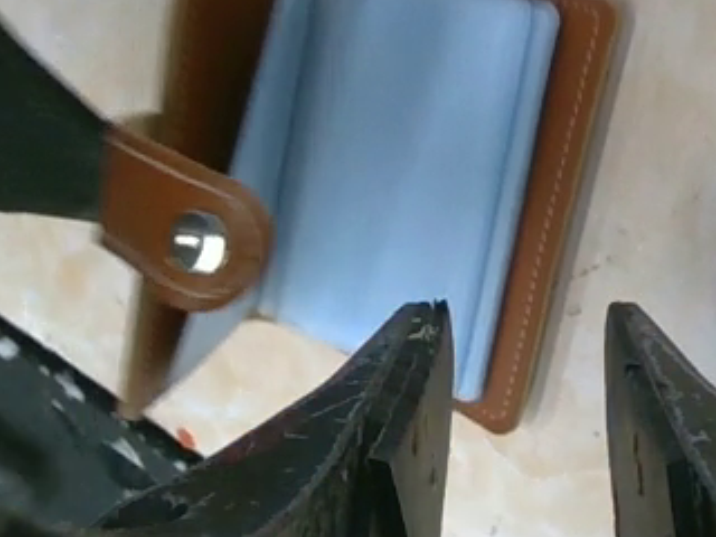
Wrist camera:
Report the depth value at the spot at (189, 184).
About 0.158 metres.

how far apart the spot at (189, 184) and the spot at (475, 34)
About 0.084 metres.

Could you estimate how far the spot at (79, 289) is from the camera?
About 0.328 metres.

How far away from the viewer does the spot at (253, 497) sit?
About 0.079 metres.

From the camera, how far is the spot at (189, 262)?
About 0.161 metres.

What distance separates the spot at (79, 289) from the spot at (435, 121)?
About 0.154 metres.

Tell me the distance from the viewpoint to the spot at (475, 34).
About 0.212 metres.

